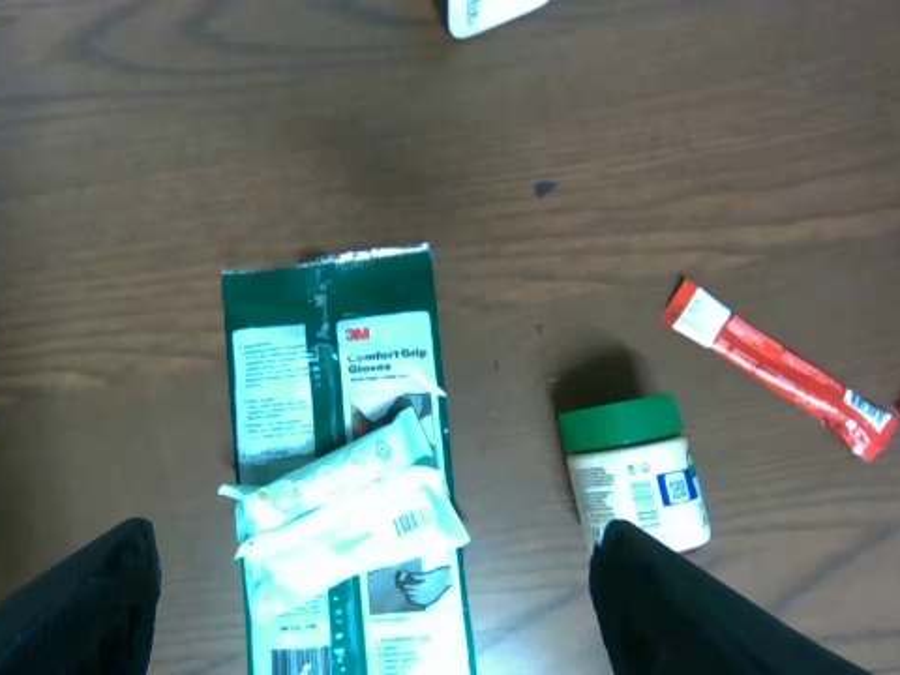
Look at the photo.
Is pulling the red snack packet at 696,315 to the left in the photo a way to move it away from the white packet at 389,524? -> no
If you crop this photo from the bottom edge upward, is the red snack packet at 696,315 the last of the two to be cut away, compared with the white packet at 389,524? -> yes
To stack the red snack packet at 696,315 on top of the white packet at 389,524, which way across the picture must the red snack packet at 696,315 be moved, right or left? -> left
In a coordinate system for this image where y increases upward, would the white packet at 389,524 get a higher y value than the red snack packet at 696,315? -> no
